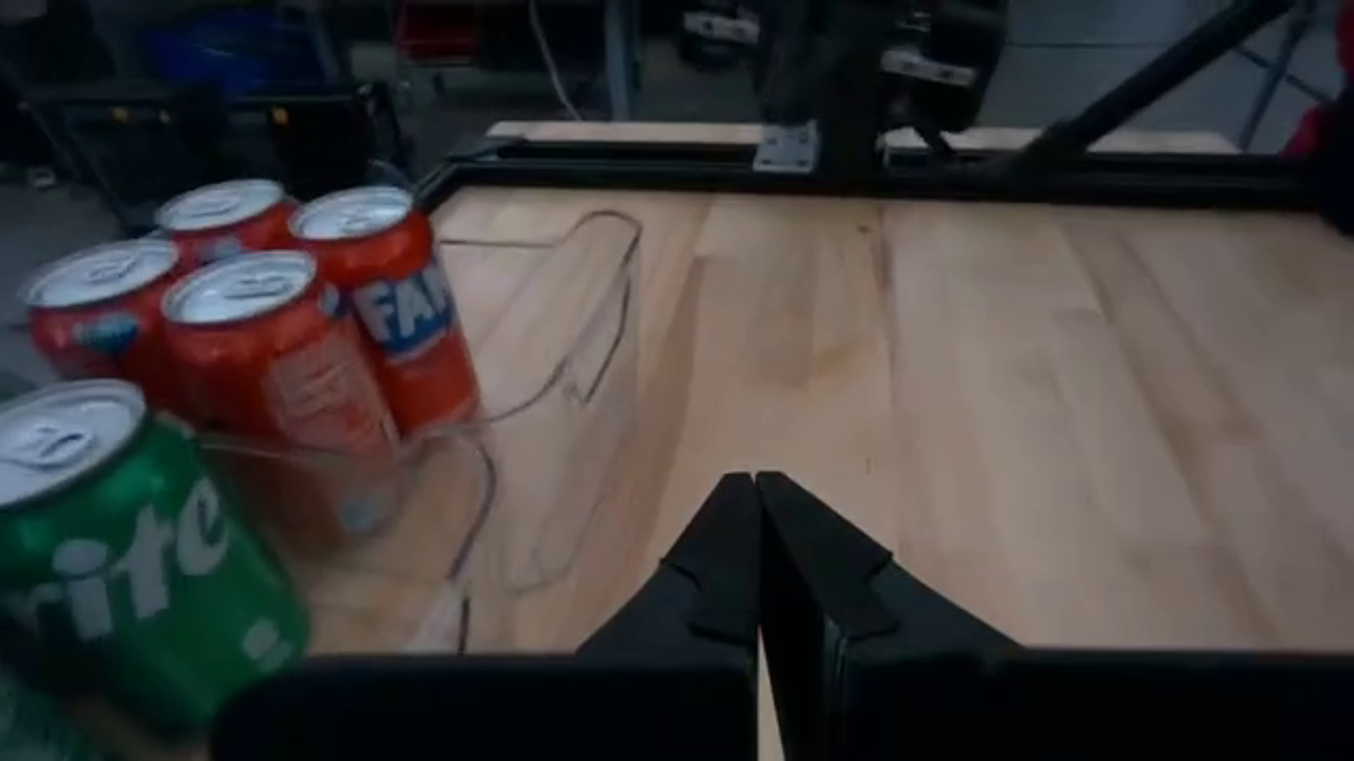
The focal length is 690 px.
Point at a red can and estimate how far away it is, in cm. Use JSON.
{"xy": [269, 360], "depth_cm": 25.4}
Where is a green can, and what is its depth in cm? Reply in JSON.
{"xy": [149, 588], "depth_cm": 20.4}
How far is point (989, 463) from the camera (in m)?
0.344
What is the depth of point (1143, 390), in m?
0.382
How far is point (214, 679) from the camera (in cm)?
23.4
